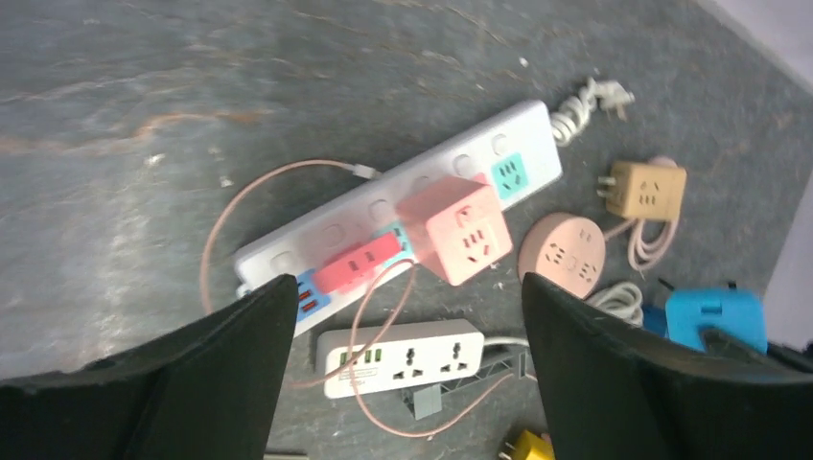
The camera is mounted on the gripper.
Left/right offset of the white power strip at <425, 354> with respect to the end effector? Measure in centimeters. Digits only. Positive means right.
1.4
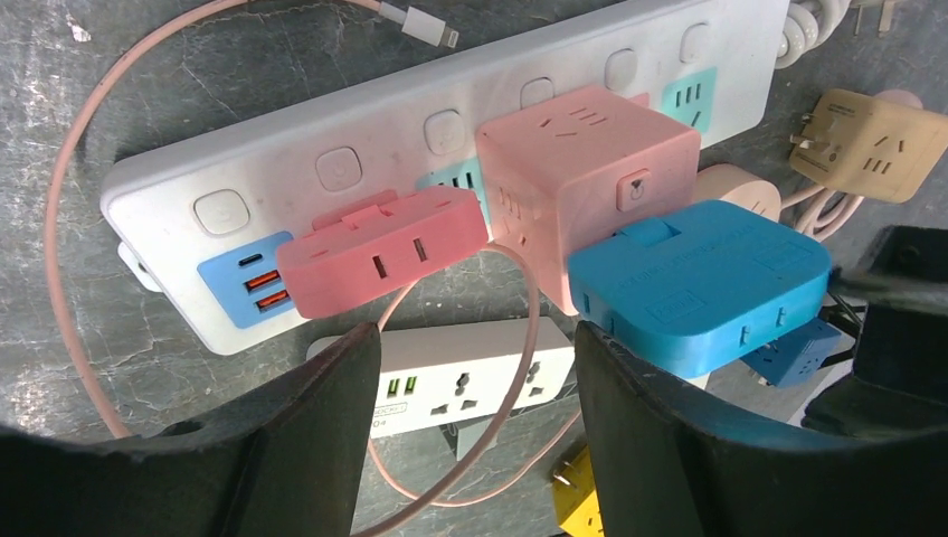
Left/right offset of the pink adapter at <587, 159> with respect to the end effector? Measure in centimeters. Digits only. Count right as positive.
3.7
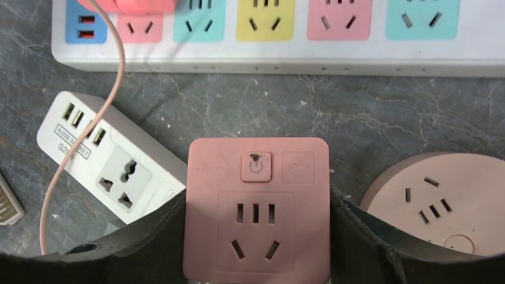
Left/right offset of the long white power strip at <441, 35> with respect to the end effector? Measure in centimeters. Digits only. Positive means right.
9.3
